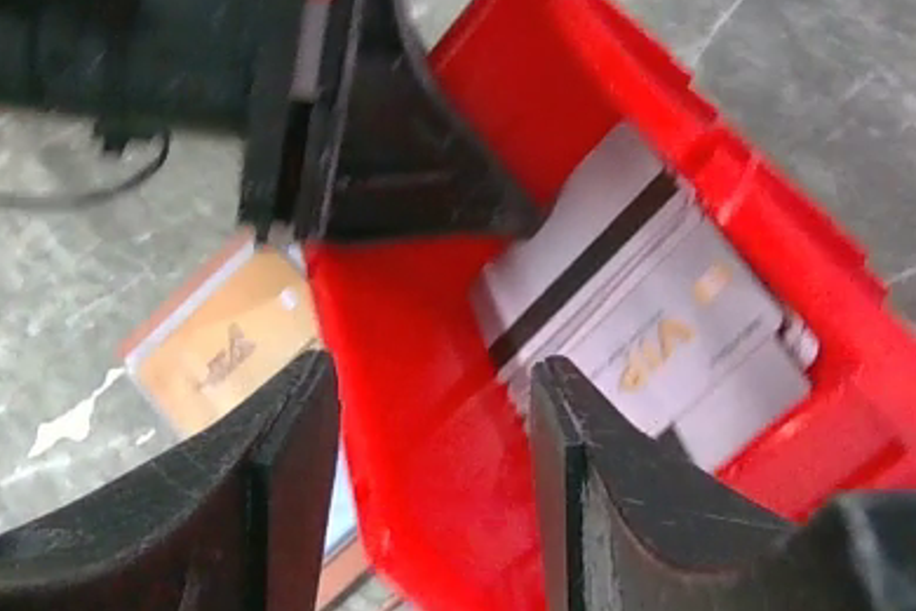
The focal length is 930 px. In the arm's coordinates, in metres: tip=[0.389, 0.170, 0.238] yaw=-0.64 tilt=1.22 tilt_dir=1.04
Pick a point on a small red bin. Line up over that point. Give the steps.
Small red bin: pixel (541, 64)
Going straight down, the gripper lands at: (631, 481)
Error right in the image ≈ -0.007 m
Error up in the image ≈ 0.120 m
Image right, in the arm's axes = (cos(yaw), sin(yaw)) = (cos(-0.64), sin(-0.64)) = (0.802, -0.597)
Image up, in the arm's axes = (-sin(yaw), cos(yaw)) = (0.597, 0.802)
Move = error right × image right + error up × image up = -0.007 × (0.802, -0.597) + 0.120 × (0.597, 0.802) = (0.066, 0.100) m
Target = tip + move = (0.389, 0.170) + (0.066, 0.100) = (0.455, 0.270) m
Distance to move = √(0.066² + 0.100²) = 0.120 m
Lined up already (within 0.02 m)? 0.120 ≥ 0.02, so no
